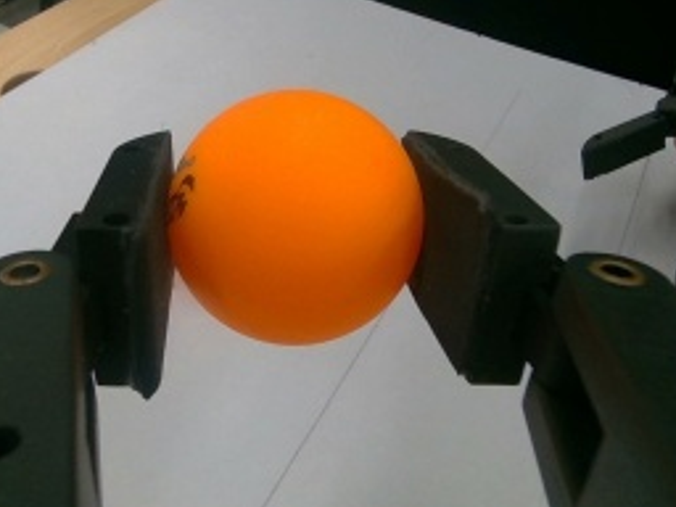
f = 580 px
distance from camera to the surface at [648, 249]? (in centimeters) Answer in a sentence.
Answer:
The distance from the camera to the surface at [648, 249] is 36 centimeters.
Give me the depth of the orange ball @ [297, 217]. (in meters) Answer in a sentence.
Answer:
The orange ball @ [297, 217] appears at a camera distance of 0.09 meters.
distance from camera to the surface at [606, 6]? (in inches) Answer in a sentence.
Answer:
The estimated depth of the surface at [606, 6] from the camera is 39 inches.
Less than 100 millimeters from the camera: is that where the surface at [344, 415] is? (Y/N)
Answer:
N
